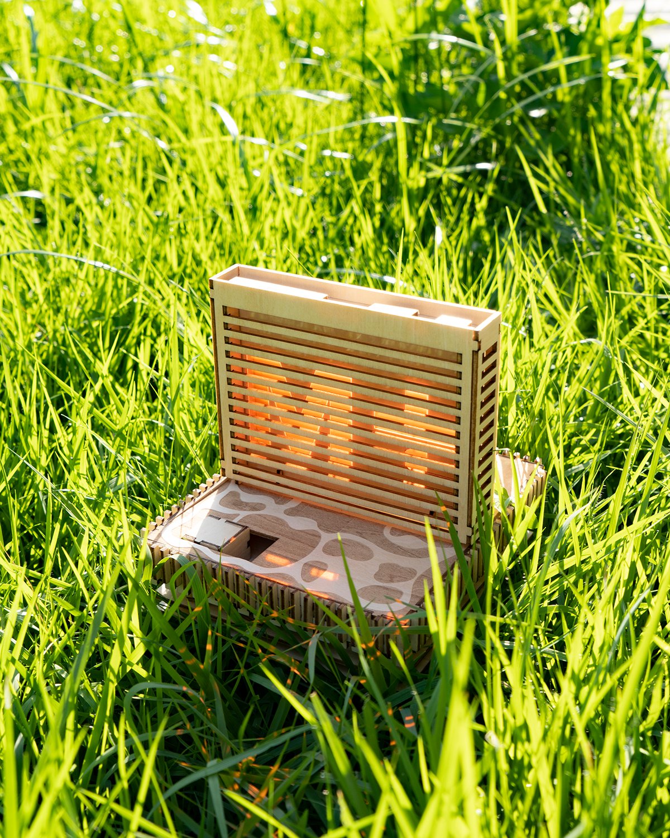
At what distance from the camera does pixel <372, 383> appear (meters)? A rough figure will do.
1.06 m
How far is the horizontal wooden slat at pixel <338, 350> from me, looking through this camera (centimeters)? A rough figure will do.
107 cm
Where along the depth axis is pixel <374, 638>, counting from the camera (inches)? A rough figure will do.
39 in
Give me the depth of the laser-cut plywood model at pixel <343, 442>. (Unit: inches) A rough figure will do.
43 in
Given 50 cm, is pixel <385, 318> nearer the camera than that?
nope
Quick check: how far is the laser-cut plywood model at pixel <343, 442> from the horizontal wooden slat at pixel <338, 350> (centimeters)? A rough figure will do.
7 cm
